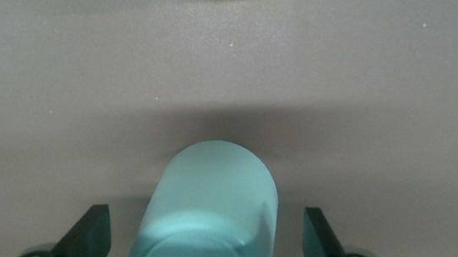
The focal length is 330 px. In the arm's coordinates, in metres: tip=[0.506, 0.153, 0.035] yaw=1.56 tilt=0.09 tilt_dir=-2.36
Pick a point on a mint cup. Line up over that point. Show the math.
Mint cup: pixel (206, 223)
Where the gripper would land: (210, 215)
Error right in the picture ~ 0.003 m
Error up in the picture ~ 0.014 m (measured in the arm's xy plane; from this camera angle, the point appears below the landing spot)
Picture right, in the arm's axes = (cos(yaw), sin(yaw)) = (cos(1.56), sin(1.56)) = (0.011, 1.000)
Picture up, in the arm's axes = (-sin(yaw), cos(yaw)) = (-1.000, 0.011)
Move = error right * picture right + error up * picture up = 0.003 * (0.011, 1.000) + 0.014 * (-1.000, 0.011) = (-0.014, 0.003) m
New position = tip + move = (0.506, 0.153) + (-0.014, 0.003) = (0.492, 0.156) m
Distance to move = sqrt((-0.014)**2 + 0.003**2) = 0.014 m
Lined up before the move (within 0.02 m)? 0.014 < 0.02, so yes
